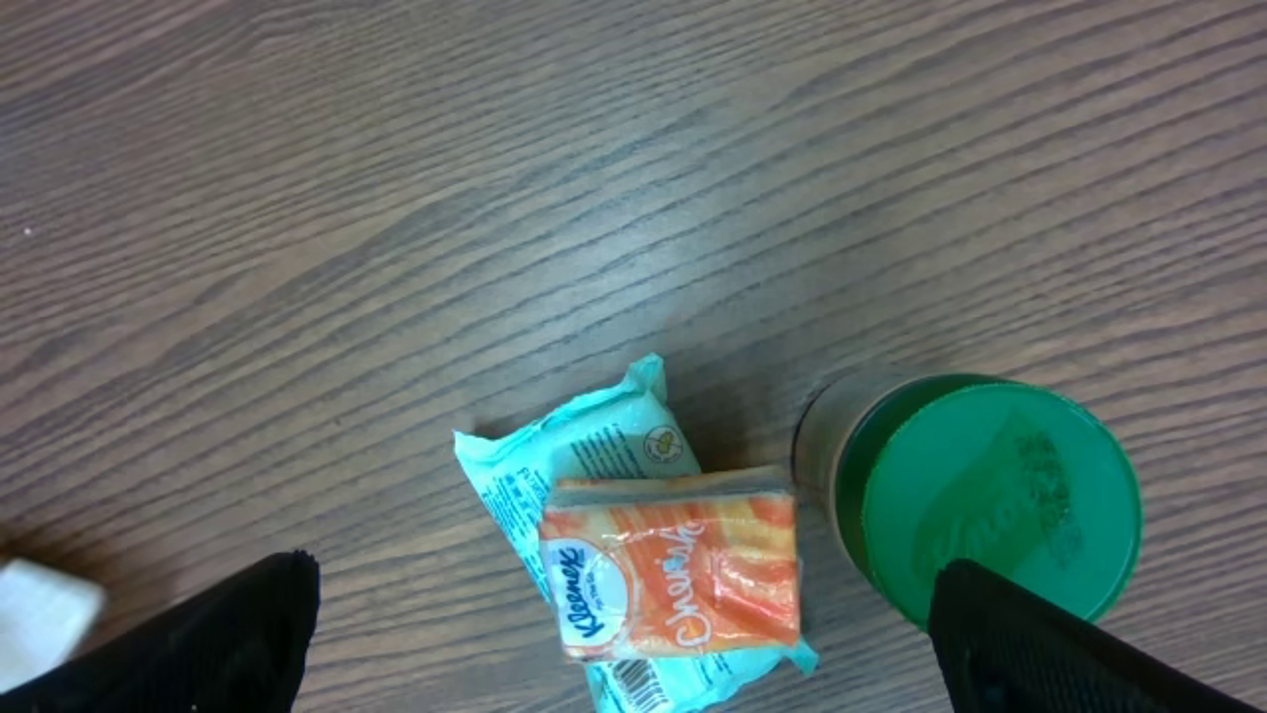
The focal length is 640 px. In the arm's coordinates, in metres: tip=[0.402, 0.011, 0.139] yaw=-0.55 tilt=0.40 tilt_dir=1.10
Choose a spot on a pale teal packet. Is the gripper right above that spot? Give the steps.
Pale teal packet: at (608, 436)
Going straight down, the gripper lands at: (641, 452)
Error right in the picture ≈ -0.011 m
Error up in the picture ≈ 0.005 m
Picture right, in the arm's axes = (cos(yaw), sin(yaw)) = (cos(-0.55), sin(-0.55)) = (0.853, -0.523)
Picture up, in the arm's axes = (-sin(yaw), cos(yaw)) = (0.523, 0.853)
Move = error right * picture right + error up * picture up = -0.011 * (0.853, -0.523) + 0.005 * (0.523, 0.853) = (-0.007, 0.010) m
New position = tip + move = (0.402, 0.011) + (-0.007, 0.010) = (0.395, 0.021) m
Distance to move = sqrt((-0.007)^2 + 0.010^2) = 0.012 m
Lined up (within 0.02 m)? 0.012 < 0.02, so yes
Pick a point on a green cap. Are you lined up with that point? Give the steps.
Green cap: at (1000, 484)
Going straight down, the gripper lands at: (641, 452)
Error right in the picture ≈ 0.086 m
Error up in the picture ≈ 0.003 m
Picture right, in the arm's axes = (cos(yaw), sin(yaw)) = (cos(-0.55), sin(-0.55)) = (0.853, -0.523)
Picture up, in the arm's axes = (-sin(yaw), cos(yaw)) = (0.523, 0.853)
Move = error right * picture right + error up * picture up = 0.086 * (0.853, -0.523) + 0.003 * (0.523, 0.853) = (0.075, -0.042) m
New position = tip + move = (0.402, 0.011) + (0.075, -0.042) = (0.477, -0.031) m
Distance to move = sqrt(0.075^2 + (-0.042)^2) = 0.086 m
Lined up (within 0.02 m)? 0.086 >= 0.02, so no
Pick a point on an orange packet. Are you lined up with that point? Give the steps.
Orange packet: at (666, 551)
Going straight down, the gripper lands at: (641, 452)
Error right in the picture ≈ 0.007 m
Error up in the picture ≈ -0.025 m
Picture right, in the arm's axes = (cos(yaw), sin(yaw)) = (cos(-0.55), sin(-0.55)) = (0.853, -0.523)
Picture up, in the arm's axes = (-sin(yaw), cos(yaw)) = (0.523, 0.853)
Move = error right * picture right + error up * picture up = 0.007 * (0.853, -0.523) + (-0.025) * (0.523, 0.853) = (-0.007, -0.025) m
New position = tip + move = (0.402, 0.011) + (-0.007, -0.025) = (0.395, -0.014) m
Distance to move = sqrt((-0.007)^2 + (-0.025)^2) = 0.026 m
Lined up (within 0.02 m)? 0.026 >= 0.02, so no
